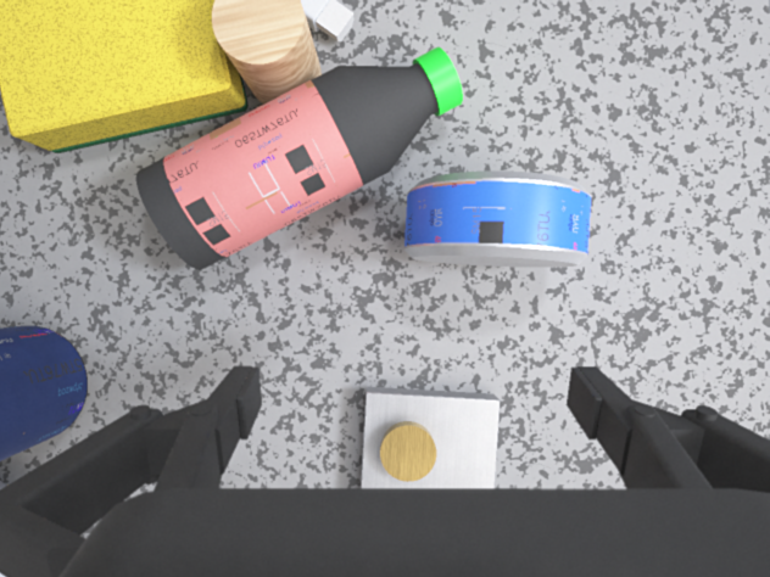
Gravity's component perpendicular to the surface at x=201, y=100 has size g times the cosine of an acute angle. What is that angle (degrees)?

88

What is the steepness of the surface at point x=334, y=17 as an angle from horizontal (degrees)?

0

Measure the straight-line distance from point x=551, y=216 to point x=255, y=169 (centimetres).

13

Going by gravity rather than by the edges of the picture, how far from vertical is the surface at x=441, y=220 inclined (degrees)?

47

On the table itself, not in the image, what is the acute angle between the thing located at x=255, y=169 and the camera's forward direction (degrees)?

64

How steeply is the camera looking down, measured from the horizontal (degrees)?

90

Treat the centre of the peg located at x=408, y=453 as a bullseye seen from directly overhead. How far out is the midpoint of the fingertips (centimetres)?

6

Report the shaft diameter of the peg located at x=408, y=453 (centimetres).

3

